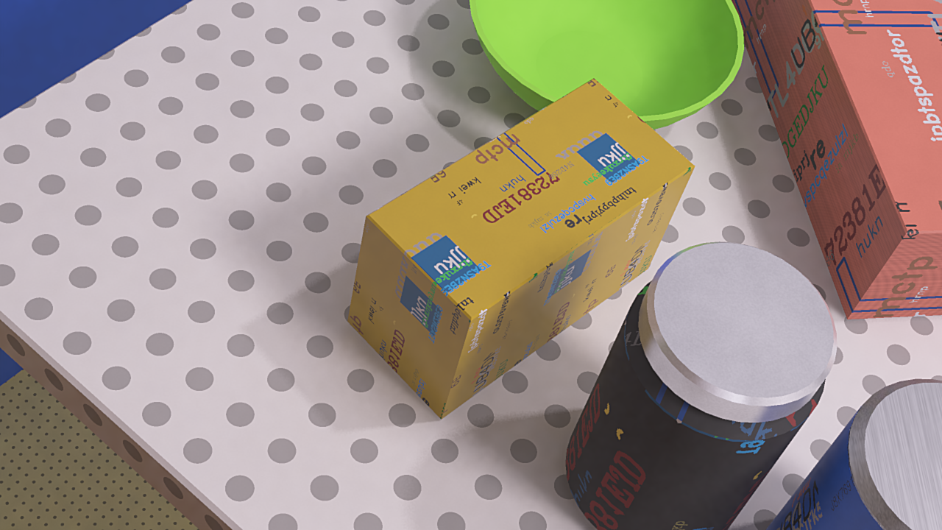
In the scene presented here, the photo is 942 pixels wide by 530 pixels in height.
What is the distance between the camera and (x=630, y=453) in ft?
1.660

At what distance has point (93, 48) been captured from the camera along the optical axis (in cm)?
111.7

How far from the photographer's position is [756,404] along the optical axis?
0.461 metres

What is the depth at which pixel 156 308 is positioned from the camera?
1.918ft

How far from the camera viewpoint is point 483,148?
56.7 centimetres

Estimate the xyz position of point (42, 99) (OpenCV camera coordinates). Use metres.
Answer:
(-0.196, -0.076, 0.640)

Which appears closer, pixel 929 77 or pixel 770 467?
pixel 770 467

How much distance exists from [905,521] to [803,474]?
0.442 feet

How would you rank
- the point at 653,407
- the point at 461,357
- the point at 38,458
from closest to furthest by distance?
the point at 653,407, the point at 461,357, the point at 38,458

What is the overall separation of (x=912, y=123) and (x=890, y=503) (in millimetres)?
231

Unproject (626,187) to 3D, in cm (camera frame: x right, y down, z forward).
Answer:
(6.3, -3.1, 56.7)

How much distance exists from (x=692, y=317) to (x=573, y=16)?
29.0 cm

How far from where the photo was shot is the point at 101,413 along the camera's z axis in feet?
1.826

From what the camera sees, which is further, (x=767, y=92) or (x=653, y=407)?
(x=767, y=92)

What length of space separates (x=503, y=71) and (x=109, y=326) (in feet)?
0.695

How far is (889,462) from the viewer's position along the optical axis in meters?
0.468

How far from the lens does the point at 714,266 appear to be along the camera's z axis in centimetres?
49.1

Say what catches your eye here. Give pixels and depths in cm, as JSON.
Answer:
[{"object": "bowl", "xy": [614, 51], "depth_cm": 71.6}]
